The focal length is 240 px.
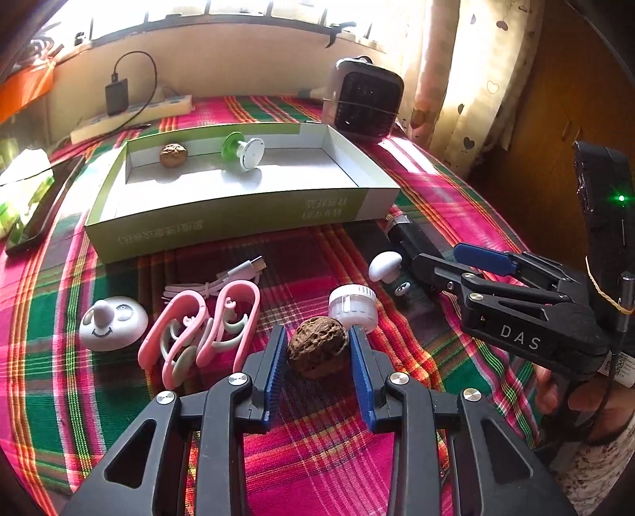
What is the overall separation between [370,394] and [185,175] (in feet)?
0.772

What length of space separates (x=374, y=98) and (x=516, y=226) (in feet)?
2.812

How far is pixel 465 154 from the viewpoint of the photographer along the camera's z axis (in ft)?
2.433

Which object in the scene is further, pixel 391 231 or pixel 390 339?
pixel 391 231

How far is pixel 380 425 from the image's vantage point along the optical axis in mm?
62

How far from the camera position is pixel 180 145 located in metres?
0.208

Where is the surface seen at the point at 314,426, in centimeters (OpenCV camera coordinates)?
(-0.1, 7.7, 10.2)

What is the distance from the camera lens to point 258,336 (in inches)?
4.98

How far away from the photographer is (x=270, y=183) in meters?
0.217

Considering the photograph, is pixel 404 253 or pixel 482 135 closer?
pixel 404 253

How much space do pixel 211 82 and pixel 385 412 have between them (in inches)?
24.67

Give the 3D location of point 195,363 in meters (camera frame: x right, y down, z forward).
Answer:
(-0.062, 0.048, 0.107)

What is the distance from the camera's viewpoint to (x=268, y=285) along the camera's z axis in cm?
14.9

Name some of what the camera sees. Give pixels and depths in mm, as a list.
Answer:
- plaid cloth (326, 456): 92 mm
- walnut (316, 346): 105 mm

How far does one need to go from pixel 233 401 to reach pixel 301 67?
2.156 feet

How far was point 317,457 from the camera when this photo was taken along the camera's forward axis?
0.091 metres

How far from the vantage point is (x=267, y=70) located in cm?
42.4

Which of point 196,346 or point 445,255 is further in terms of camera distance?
point 445,255
